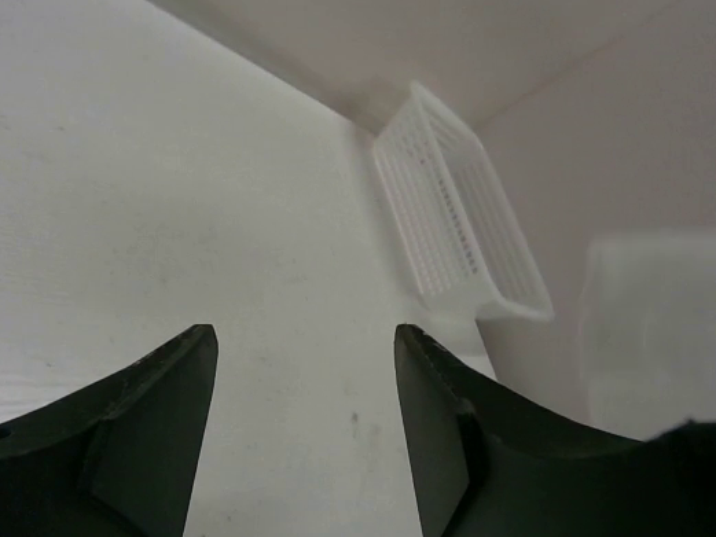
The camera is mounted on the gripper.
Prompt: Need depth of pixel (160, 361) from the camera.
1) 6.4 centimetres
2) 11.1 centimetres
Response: 2)

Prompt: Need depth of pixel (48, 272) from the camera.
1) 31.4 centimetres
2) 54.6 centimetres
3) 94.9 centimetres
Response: 1)

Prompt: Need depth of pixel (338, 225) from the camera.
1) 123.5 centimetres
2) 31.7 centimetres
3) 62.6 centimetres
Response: 3)

